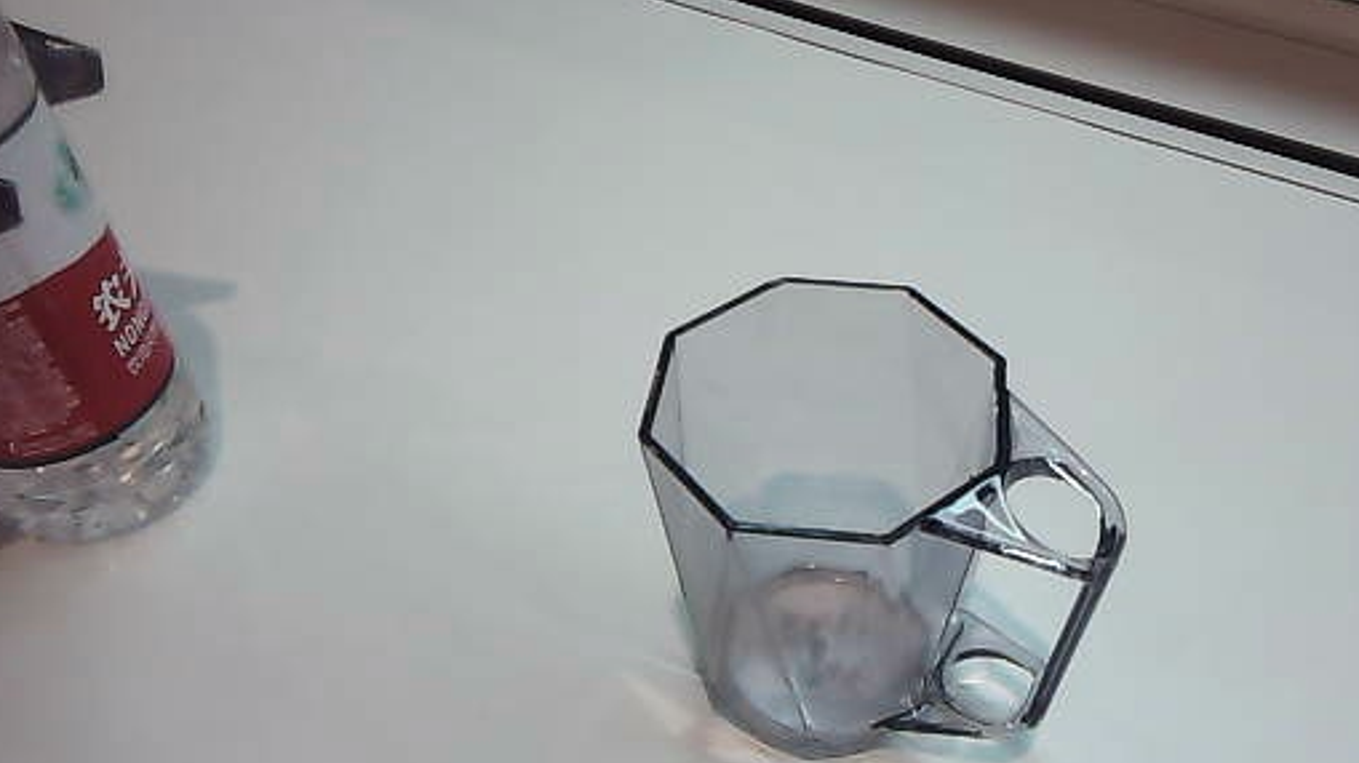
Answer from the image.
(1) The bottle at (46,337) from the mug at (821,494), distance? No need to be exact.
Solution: Approx. 20 centimetres.
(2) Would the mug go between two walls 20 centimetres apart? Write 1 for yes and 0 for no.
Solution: 1
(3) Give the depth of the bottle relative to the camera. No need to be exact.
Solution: Approx. 30 centimetres.
